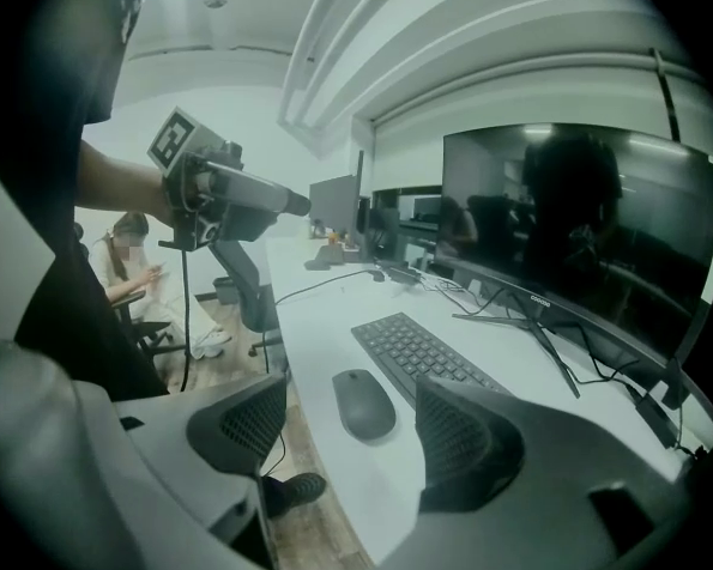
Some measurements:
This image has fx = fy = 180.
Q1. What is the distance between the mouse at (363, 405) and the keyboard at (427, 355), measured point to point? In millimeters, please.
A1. 145 mm

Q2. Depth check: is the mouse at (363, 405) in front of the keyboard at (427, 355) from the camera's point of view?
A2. yes

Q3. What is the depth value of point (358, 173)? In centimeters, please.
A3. 55.2 cm

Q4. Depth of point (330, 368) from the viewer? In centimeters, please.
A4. 26.8 cm

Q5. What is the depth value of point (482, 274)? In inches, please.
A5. 15.8 in

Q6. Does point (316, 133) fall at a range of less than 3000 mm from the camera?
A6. yes

